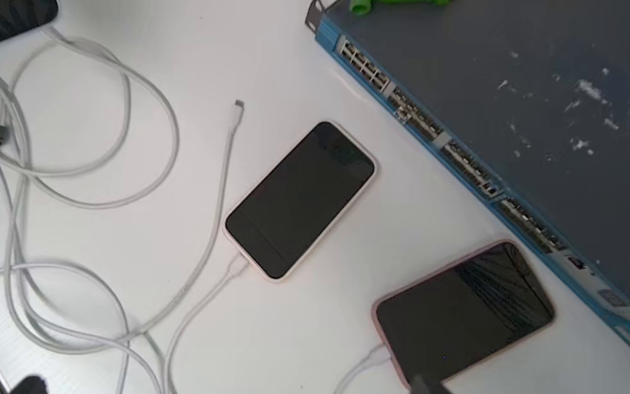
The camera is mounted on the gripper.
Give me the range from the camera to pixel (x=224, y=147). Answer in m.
about 0.424 m

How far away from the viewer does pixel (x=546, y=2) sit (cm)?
about 49.1 cm

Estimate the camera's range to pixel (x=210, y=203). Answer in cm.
about 40.7 cm

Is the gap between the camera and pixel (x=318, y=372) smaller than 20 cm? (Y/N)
N

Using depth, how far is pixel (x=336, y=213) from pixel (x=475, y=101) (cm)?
about 16.4 cm

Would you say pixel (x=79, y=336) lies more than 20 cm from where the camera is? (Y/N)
Y

